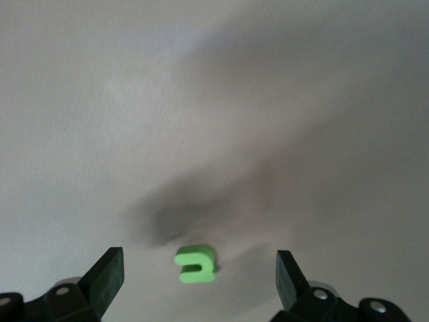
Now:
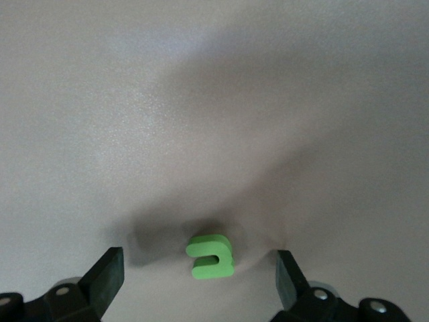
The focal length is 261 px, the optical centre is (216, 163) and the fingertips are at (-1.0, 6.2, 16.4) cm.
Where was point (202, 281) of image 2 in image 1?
[188, 284]
